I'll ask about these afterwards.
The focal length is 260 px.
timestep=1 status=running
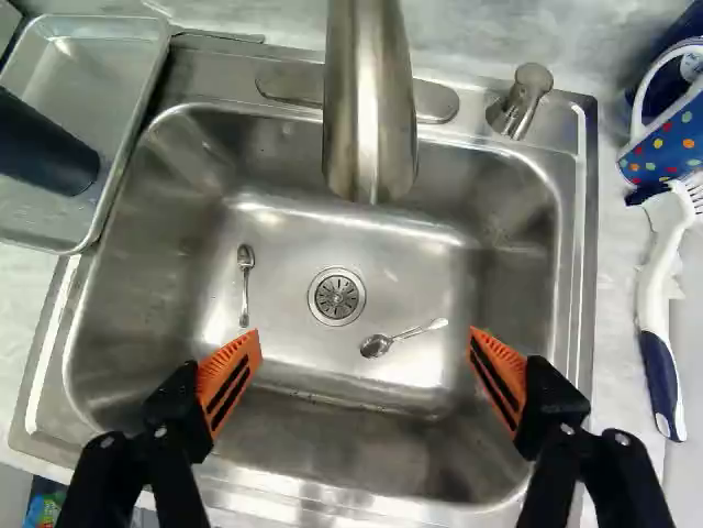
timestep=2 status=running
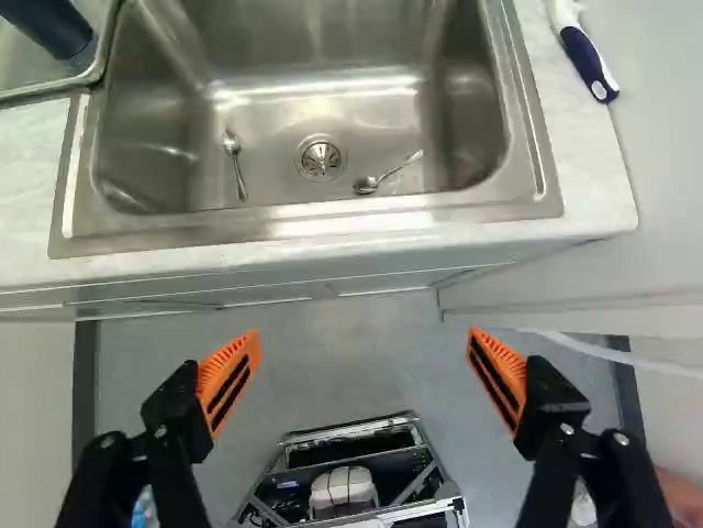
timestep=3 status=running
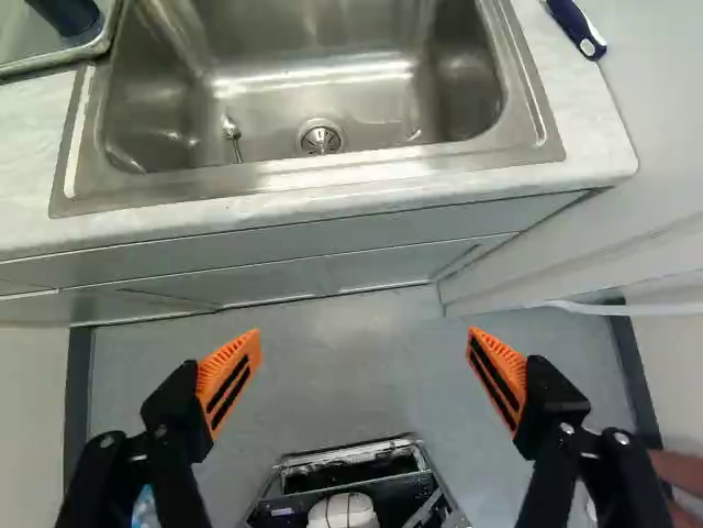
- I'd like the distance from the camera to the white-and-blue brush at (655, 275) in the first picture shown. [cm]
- ~28.4 centimeters.
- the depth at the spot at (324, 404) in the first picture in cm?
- ~44.1 centimeters.
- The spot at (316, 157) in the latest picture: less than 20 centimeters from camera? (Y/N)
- N.
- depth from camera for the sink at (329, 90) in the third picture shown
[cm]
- ~57.4 centimeters.
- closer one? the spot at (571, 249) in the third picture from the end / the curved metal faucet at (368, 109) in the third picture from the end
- The curved metal faucet at (368, 109) in the third picture from the end.
